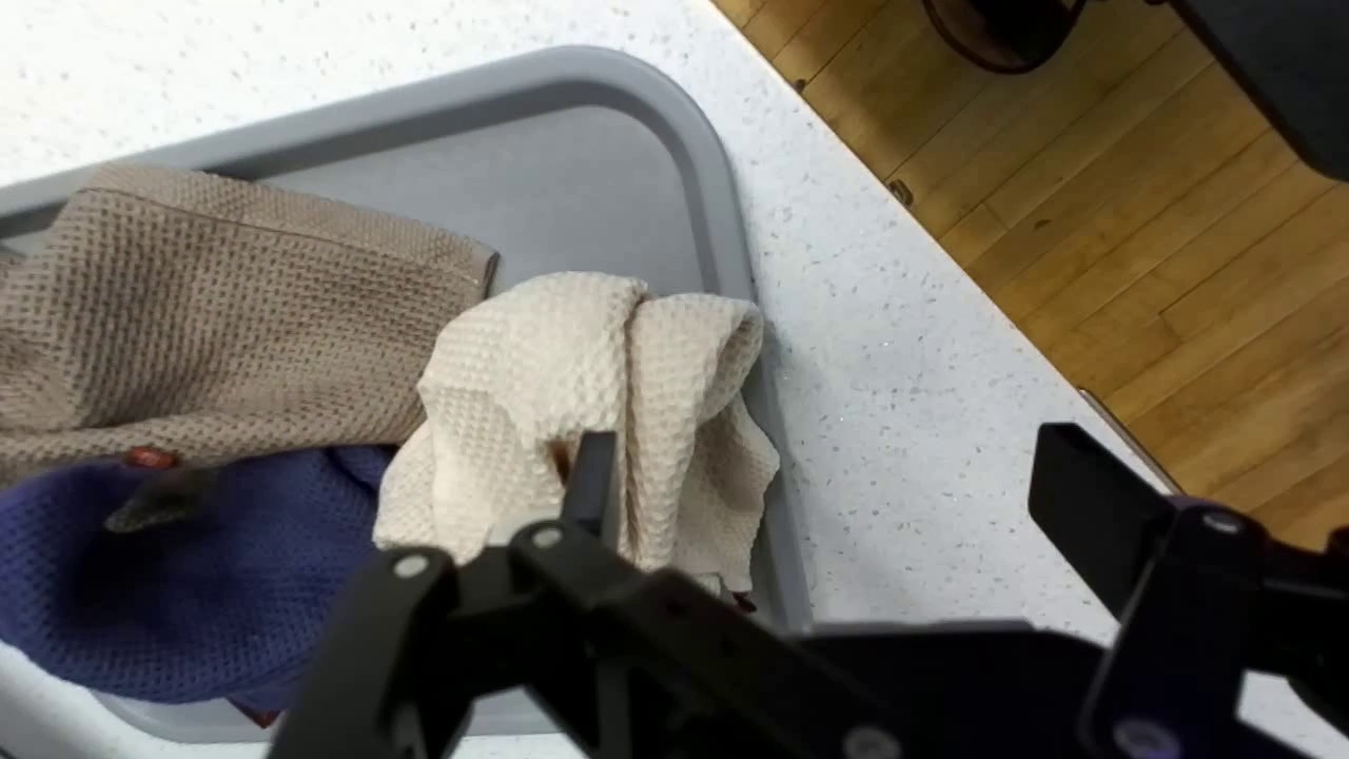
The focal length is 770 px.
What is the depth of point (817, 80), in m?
1.058
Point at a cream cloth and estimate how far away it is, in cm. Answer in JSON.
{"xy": [573, 356], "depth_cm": 23.5}
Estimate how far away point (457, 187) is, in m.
0.312
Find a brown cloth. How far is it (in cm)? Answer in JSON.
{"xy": [227, 309], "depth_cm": 32.6}
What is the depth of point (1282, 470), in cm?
112.9
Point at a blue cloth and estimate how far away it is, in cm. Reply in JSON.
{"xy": [171, 612], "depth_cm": 31.9}
